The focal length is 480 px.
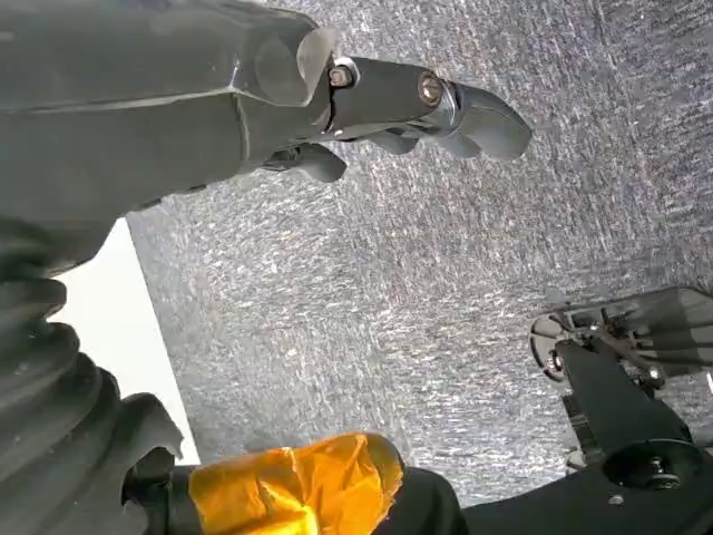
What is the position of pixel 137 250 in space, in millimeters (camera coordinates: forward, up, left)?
(1374, 47, 599)

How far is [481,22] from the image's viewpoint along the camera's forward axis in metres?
0.60

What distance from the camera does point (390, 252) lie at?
2.565 ft

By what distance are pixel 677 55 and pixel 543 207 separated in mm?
218

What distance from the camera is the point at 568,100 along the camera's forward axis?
1.808 feet

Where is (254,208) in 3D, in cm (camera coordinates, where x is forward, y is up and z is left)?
(99.4, 11.9, 20.4)

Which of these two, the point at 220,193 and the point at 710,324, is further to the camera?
the point at 220,193

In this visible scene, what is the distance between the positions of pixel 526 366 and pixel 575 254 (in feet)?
0.59

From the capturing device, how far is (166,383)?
1.39m

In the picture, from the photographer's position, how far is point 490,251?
26.07 inches

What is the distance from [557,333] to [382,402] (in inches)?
14.85

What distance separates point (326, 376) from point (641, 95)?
71.5 centimetres

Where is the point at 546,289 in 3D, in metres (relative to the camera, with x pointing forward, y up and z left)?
(0.617, -0.029, -0.254)

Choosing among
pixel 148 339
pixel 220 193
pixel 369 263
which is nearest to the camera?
pixel 369 263

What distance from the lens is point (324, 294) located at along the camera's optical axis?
2.981ft

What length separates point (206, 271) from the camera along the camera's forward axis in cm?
116.6

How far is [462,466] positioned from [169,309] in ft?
2.93

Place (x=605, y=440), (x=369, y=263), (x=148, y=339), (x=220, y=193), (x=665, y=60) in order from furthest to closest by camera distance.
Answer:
(x=148, y=339) > (x=220, y=193) > (x=369, y=263) > (x=665, y=60) > (x=605, y=440)

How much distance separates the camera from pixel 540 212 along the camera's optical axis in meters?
0.60

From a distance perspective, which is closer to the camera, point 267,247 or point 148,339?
point 267,247

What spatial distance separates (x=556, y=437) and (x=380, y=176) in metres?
0.47

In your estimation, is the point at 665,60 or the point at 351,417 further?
the point at 351,417

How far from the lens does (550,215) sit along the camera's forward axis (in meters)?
0.59
